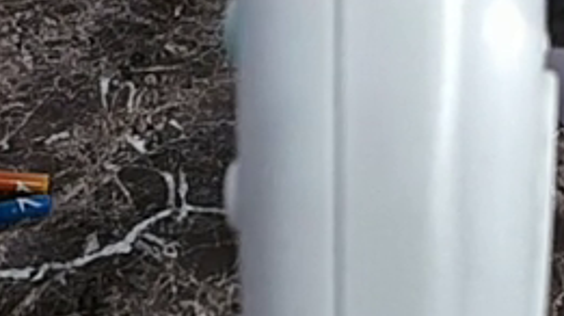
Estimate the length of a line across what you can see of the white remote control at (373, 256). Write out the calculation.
True span ≈ 1.9 cm
Opposite edges: (241, 253), (547, 262)
Span in the image = √((547 - 241)² + (262 - 253)²) = 306 px
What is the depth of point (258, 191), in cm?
4.2
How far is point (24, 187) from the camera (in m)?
0.342
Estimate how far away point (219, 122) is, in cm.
44.6
